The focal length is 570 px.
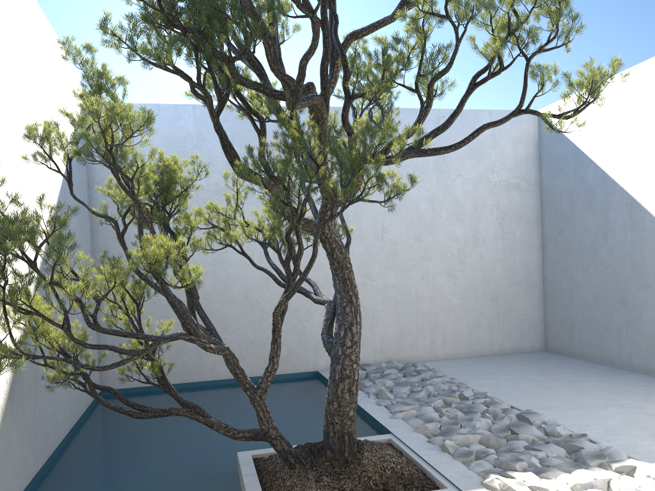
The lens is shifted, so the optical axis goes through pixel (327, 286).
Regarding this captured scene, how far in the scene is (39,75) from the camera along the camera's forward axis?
3.81 meters

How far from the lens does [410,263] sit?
6.15 metres

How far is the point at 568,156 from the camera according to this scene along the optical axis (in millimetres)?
5962

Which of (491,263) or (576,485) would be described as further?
(491,263)

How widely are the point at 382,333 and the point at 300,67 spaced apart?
173 inches

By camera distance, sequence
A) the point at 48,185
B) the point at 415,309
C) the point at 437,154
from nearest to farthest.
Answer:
the point at 437,154 < the point at 48,185 < the point at 415,309

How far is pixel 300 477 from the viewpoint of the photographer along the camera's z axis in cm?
287

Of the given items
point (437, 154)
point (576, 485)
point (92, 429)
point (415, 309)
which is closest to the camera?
point (437, 154)

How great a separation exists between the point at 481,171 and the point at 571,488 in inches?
169

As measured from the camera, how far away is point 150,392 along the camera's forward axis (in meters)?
5.48

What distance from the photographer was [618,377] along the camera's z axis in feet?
16.4

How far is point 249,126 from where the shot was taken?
5.71 metres

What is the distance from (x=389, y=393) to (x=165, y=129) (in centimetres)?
331

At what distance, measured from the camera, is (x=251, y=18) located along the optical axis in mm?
1996

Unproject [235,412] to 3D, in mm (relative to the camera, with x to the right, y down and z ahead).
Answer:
(-752, 1022, 4605)

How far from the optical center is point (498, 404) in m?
4.17

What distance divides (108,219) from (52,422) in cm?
170

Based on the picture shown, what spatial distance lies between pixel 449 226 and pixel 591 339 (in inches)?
73.5

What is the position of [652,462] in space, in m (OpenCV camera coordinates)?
(1.71, 0.93, 2.98)

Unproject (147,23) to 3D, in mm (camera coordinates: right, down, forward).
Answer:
(-659, -962, 2071)

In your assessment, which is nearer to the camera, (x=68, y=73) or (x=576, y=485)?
(x=576, y=485)

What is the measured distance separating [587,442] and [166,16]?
120 inches

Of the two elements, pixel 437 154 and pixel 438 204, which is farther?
pixel 438 204
